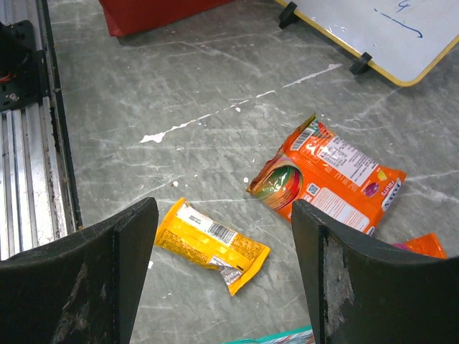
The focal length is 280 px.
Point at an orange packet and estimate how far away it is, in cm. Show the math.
Pixel: (318, 168)
Endpoints: (277, 152), (381, 219)
Size in the image = √((381 − 277)² + (219 − 152)²) = 124 px
True size ≈ 14.1 cm
Distance = focal length × true size ÷ size in the image = 280 × 14.1 ÷ 124 = 31.8 cm
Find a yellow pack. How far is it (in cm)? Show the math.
Pixel: (187, 233)
Endpoints: (164, 219), (254, 274)
Size in the image = √((254 − 164)² + (274 − 219)²) = 105 px
True size ≈ 12.5 cm
Distance = focal length × true size ÷ size in the image = 280 × 12.5 ÷ 105 = 33.3 cm
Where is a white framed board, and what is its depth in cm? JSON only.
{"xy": [407, 35], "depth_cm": 37.6}
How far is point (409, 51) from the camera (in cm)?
37.5
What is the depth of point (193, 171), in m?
0.386
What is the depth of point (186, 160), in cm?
39.4
